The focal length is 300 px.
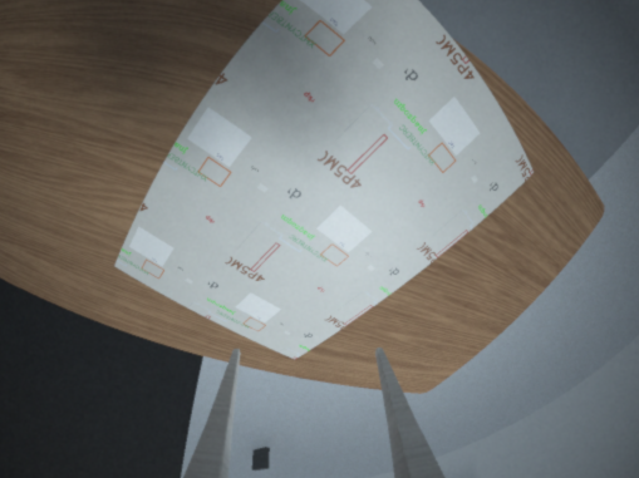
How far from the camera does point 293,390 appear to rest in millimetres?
1556

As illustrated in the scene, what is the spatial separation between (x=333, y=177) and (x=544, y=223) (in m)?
0.207

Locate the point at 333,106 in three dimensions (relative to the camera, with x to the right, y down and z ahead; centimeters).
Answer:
(0.9, -7.9, 16.3)

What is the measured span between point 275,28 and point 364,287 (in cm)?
20.5

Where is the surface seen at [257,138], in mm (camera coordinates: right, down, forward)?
(-37, -62, 171)

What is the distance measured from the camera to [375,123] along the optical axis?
0.171m

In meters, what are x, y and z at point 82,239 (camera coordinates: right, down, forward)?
(-0.202, -0.004, 0.196)

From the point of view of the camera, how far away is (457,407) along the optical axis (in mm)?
2016

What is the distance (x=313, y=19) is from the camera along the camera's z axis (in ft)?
0.436

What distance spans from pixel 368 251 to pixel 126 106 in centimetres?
20.2

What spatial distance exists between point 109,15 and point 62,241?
19.5 centimetres

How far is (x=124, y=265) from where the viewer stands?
0.215m

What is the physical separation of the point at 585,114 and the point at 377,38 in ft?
0.637

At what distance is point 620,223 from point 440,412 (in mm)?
1935

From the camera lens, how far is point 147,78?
139 mm

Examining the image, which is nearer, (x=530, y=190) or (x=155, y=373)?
(x=530, y=190)

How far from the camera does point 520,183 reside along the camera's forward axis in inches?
7.84

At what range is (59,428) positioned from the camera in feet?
0.878

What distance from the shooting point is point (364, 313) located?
10.54 inches
